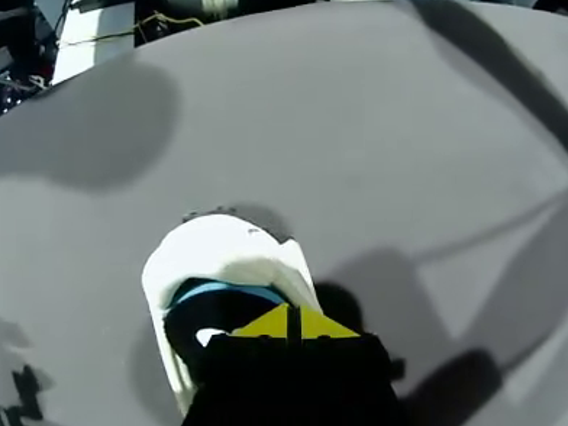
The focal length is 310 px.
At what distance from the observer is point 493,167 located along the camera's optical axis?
9.41 inches

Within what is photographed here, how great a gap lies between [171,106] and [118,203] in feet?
0.306

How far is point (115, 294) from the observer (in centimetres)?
20.5

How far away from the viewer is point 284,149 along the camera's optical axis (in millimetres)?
235

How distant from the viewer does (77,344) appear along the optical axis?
193 mm

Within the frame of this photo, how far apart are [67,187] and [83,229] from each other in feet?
0.145

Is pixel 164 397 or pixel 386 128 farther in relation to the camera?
pixel 386 128

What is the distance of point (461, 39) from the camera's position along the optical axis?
0.276 metres

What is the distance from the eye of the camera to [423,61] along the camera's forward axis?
26.3cm

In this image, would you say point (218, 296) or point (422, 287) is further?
point (422, 287)

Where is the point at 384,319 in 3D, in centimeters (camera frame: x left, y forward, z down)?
(-7.2, 20.7, 7.9)

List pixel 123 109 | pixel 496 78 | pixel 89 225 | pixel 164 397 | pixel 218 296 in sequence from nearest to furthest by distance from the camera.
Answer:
pixel 218 296, pixel 164 397, pixel 89 225, pixel 123 109, pixel 496 78

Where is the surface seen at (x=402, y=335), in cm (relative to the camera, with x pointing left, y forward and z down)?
(-8.6, 20.5, 9.3)

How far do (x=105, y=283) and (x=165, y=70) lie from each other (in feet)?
0.636

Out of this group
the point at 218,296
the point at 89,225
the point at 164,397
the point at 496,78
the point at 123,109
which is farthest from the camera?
the point at 496,78

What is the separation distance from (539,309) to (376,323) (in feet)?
0.585

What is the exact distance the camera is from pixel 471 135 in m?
0.245

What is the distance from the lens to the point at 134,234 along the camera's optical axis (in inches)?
8.50

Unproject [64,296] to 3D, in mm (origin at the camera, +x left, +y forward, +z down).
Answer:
(184, 201, 72)

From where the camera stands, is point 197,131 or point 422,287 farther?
point 197,131

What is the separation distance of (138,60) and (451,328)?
0.372m

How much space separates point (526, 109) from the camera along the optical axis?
10.19 inches

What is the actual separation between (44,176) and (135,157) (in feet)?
0.347
